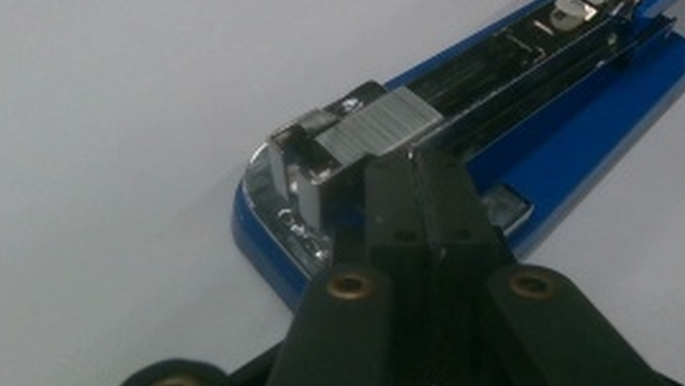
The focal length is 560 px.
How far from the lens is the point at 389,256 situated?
76 millimetres

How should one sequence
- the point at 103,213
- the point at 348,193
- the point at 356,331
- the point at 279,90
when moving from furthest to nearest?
the point at 279,90, the point at 103,213, the point at 348,193, the point at 356,331

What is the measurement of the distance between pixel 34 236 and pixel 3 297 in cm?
1.6

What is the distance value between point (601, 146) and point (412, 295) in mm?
85

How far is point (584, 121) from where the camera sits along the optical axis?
0.138 m

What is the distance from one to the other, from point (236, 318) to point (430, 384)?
5.7 cm

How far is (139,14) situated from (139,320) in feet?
0.368

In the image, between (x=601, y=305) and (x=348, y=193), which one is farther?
(x=601, y=305)

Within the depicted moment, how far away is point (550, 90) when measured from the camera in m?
0.128

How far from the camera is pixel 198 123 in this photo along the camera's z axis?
0.516 ft

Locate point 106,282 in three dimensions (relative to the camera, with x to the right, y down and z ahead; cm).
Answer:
(-5.4, 2.0, 13.0)

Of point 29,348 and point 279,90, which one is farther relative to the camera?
point 279,90

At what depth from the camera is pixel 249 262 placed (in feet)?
0.430

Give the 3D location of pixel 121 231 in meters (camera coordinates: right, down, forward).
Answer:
(-0.054, 0.009, 0.138)

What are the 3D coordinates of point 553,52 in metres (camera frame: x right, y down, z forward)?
(0.049, -0.033, 0.126)

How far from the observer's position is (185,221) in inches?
5.45

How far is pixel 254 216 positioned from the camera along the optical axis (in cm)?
12.4

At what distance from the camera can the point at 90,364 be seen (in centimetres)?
11.9

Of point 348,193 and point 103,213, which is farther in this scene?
point 103,213

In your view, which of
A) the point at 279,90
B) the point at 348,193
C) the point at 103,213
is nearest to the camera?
the point at 348,193

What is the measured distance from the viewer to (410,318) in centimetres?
7.6

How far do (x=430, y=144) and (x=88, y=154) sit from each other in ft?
0.333
